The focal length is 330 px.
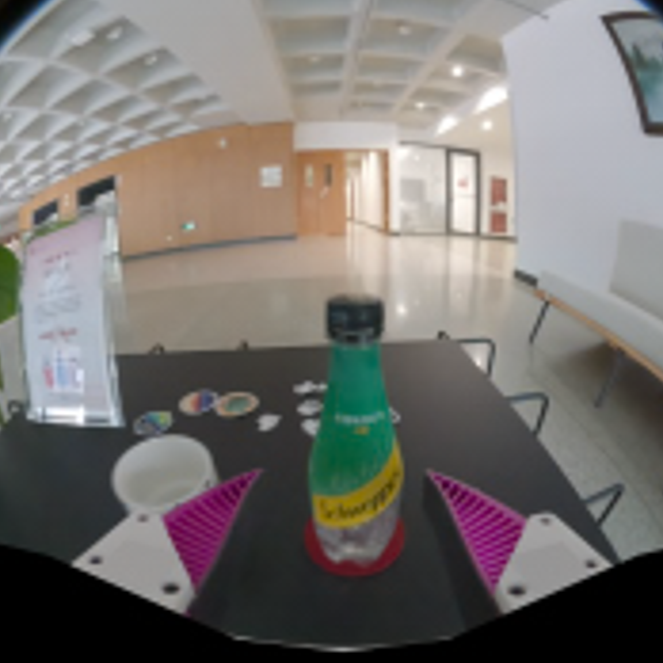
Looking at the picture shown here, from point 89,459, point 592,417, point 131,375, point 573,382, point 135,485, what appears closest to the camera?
point 135,485

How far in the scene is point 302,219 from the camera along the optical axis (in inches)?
280.77

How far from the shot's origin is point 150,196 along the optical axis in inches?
256.50

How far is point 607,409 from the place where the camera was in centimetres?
93.9

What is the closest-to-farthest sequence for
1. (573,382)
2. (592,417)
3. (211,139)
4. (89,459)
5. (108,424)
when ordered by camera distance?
(89,459) → (108,424) → (592,417) → (573,382) → (211,139)

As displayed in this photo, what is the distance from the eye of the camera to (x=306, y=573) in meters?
0.220

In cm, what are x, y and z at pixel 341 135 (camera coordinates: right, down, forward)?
(17.5, -443.2, 657.2)

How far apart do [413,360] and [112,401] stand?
1.661ft

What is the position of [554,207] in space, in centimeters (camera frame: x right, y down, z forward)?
(189.4, -110.1, 224.0)

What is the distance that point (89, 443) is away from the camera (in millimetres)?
359

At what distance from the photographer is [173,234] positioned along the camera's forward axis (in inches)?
270.70

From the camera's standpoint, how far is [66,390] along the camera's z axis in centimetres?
39.0

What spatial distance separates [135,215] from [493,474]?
8540 millimetres

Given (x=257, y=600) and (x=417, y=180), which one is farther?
(x=417, y=180)

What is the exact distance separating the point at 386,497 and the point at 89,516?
0.320 m

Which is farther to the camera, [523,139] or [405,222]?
[405,222]

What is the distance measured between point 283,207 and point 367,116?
278.9cm

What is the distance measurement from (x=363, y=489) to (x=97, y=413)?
430 millimetres

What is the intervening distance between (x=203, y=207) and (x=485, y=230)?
6.664 metres

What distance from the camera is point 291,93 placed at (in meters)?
4.798

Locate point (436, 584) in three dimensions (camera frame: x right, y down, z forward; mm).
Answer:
(83, 202, 199)

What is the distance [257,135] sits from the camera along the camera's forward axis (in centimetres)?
626.8

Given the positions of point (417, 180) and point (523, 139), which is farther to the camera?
point (417, 180)
